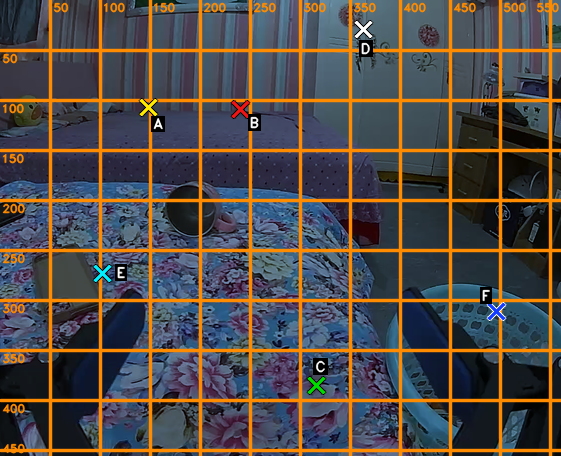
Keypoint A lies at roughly 2.8 m from the camera.
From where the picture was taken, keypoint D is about 2.1 m away.
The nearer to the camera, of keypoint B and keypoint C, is keypoint C.
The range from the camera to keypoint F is 0.3 m.
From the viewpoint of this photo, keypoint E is 0.3 m away.
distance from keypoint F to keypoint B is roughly 3.0 m
